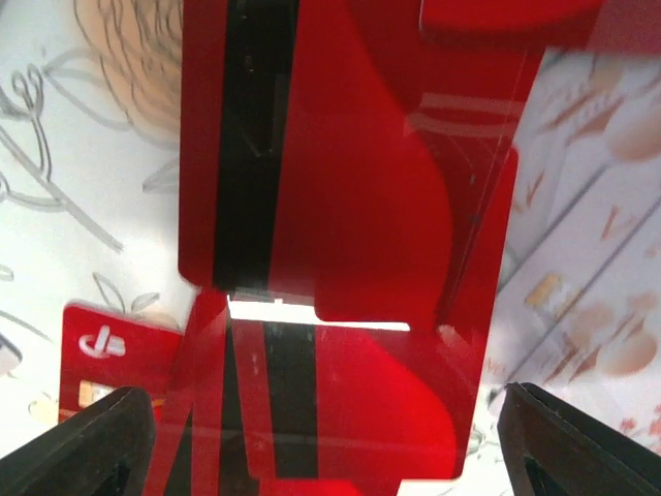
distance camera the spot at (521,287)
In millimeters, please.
93 millimeters
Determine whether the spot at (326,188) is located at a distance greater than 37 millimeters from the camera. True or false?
True
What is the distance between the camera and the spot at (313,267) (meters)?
0.089 meters
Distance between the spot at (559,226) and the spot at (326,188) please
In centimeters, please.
4.6 centimeters
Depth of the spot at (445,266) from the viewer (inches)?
3.5 inches
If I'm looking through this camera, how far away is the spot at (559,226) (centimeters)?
8.7 centimeters
